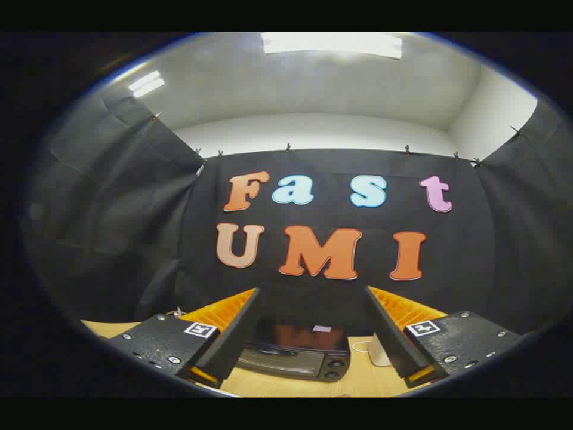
(1) With point (x=446, y=323) as zero, what's the depth of point (x=168, y=201)?
Solution: 103.3 cm
(2) Camera distance of point (x=181, y=99)?
Solution: 175.1 cm
(3) Could you estimate how far point (x=289, y=136) is from the camera?
Solution: 188.4 cm
(4) Looking at this photo, what's the depth of point (x=453, y=183)?
Solution: 81.1 cm
(5) Quick one: depth of point (x=395, y=197)?
Solution: 88.1 cm
